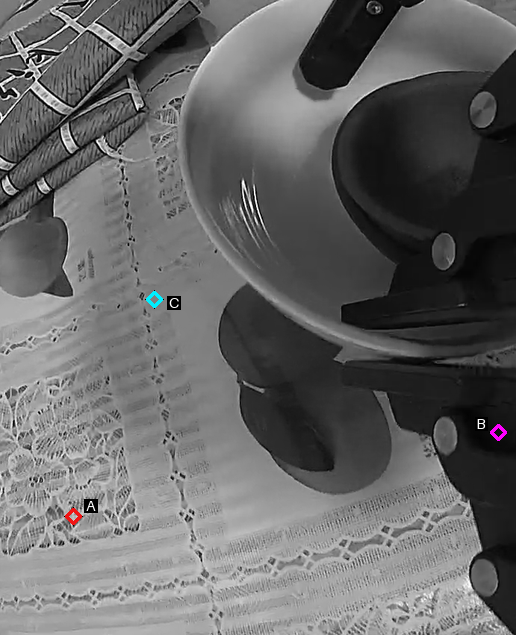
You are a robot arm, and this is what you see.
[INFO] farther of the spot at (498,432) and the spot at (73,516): The spot at (73,516).
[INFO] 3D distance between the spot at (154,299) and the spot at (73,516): 9.8 centimetres.
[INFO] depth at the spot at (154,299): 18.9 centimetres.
